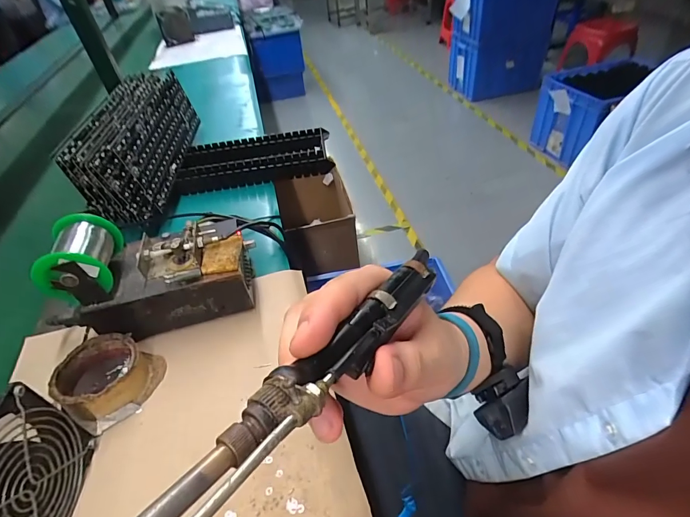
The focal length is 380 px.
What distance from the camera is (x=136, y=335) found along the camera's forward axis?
0.45m

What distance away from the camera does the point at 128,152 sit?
0.57m

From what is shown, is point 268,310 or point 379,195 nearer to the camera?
point 268,310

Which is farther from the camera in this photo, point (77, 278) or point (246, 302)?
point (246, 302)

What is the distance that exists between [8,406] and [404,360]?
12.54 inches

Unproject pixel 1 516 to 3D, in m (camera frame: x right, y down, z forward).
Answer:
(-0.244, 0.184, 0.268)

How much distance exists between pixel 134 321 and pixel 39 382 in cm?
15.2

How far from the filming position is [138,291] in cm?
43.0

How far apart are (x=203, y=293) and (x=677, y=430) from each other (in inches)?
16.39

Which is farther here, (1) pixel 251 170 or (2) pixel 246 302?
(1) pixel 251 170

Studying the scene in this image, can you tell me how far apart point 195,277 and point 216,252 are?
1.61 inches

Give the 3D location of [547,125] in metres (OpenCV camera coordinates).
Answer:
(1.015, -0.668, 1.896)

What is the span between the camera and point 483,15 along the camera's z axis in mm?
2018

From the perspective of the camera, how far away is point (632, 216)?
9.54 inches

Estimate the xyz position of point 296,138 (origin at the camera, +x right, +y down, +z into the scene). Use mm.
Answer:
(-97, -241, 760)

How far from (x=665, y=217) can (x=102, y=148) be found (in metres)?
0.66

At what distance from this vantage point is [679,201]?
220 millimetres

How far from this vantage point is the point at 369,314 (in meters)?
0.18

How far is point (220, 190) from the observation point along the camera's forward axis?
2.304ft

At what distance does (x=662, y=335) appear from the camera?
0.689 feet

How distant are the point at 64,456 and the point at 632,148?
50.4cm

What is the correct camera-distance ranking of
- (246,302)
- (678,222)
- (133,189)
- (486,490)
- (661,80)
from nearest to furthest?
1. (678,222)
2. (661,80)
3. (486,490)
4. (246,302)
5. (133,189)

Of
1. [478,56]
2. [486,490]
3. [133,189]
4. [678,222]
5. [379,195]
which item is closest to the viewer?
[678,222]
